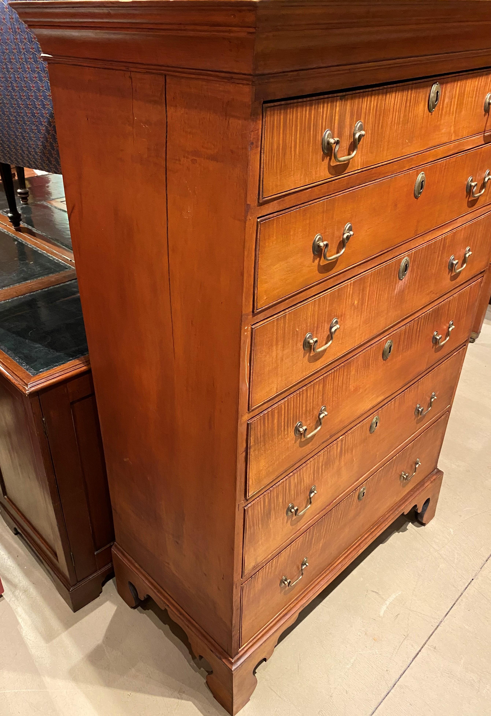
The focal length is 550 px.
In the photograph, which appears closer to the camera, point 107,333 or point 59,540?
point 107,333

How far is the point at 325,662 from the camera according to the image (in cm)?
150

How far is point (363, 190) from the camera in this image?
3.13 feet

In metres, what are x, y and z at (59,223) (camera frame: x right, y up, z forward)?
(-0.75, 0.54, 2.22)

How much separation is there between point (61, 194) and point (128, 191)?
1.83 m

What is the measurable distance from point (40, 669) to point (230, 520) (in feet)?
2.71

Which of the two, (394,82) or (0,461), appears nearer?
(394,82)

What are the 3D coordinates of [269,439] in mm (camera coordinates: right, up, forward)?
(45, -156, 1051)

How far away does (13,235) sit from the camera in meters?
2.11

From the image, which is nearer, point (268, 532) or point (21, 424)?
point (268, 532)

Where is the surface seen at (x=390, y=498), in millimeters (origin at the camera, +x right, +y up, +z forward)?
(448, -435, 1693)

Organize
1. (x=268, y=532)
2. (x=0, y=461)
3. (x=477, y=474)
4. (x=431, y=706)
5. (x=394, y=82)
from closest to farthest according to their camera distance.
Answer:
1. (x=394, y=82)
2. (x=268, y=532)
3. (x=431, y=706)
4. (x=0, y=461)
5. (x=477, y=474)

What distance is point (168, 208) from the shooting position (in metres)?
0.90

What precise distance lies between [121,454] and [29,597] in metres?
0.66

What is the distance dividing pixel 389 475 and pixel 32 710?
1.13m

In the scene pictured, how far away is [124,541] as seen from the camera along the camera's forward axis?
1.57m

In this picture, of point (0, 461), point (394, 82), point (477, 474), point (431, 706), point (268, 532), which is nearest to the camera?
point (394, 82)

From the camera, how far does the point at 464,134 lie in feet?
3.74

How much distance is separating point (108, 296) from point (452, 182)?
2.56 feet

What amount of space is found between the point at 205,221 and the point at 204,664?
1.21 metres

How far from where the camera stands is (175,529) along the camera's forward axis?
1.30 meters

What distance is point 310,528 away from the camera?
53.5 inches

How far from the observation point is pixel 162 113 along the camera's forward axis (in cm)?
83
